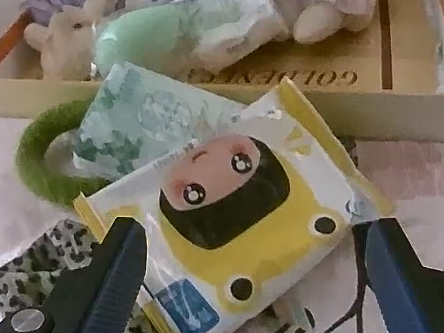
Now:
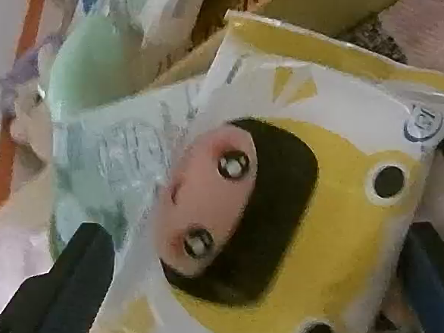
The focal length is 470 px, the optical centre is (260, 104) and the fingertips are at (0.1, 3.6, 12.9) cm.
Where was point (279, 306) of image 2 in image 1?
[225, 257]
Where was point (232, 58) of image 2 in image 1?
[271, 105]
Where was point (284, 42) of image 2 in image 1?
[305, 117]
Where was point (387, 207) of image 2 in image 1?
[317, 237]
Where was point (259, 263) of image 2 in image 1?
[225, 226]
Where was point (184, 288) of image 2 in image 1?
[168, 216]
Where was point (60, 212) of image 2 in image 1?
[90, 118]
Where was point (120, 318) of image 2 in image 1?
[112, 209]
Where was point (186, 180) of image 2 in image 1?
[207, 154]
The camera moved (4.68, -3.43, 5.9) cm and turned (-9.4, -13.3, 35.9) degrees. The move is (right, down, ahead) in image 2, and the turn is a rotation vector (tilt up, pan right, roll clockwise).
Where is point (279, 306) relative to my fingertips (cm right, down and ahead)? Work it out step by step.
In image 1: (225, 257)
Lens distortion: large, but it has little effect on this depth
With the camera's turn undone = (225, 257) rotated by (9.4, 13.3, -35.9) degrees = (400, 141)
Disparity in y = 141 - 306 = -165 px
Pixels from centre = 141 - 104 = 37 px
Depth = (focal length * move down - pixels from centre * move ahead) / disparity = (470 * (-3.43) - 37 * 5.9) / (-165) = (-1612.1 - 218.3) / (-165) = -1830.4 / (-165) = 11.1 cm
Right of the camera ~ 0.5 cm
Down from the camera ~ 5.1 cm
From the fingertips = (right, down, depth) - fingertips = (0.5, 5.1, 11.1) - (0.1, 3.6, 12.9) = (0.4, 1.5, -1.8) cm
Would closing now pinch that exact spot? yes
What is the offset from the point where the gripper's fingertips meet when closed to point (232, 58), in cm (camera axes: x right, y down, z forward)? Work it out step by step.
In image 1: (271, 105)
Lens distortion: small
With the camera's turn undone = (271, 105) rotated by (9.4, 13.3, -35.9) degrees = (351, -11)
Disparity in x = 351 - 232 = 119 px
Pixels from centre = 351 - 260 = 91 px
Depth = (focal length * move right - pixels from centre * move ahead) / disparity = (470 * 4.68 - 91 * 5.9) / 119 = (2199.6 - 536.9) / 119 = 1662.7 / 119 = 14.0 cm
Right of the camera = (x - centre x) * depth / focal length = (232 - 260) * 14.0 / 470 = -0.8 cm
Down from the camera = (y - centre y) * depth / focal length = (58 - 104) * 14.0 / 470 = -1.4 cm
From the fingertips = (right, down, depth) - fingertips = (-0.8, -1.4, 14.0) - (0.1, 3.6, 12.9) = (-0.9, -5.0, 1.1) cm
Would closing now pinch that exact spot? no
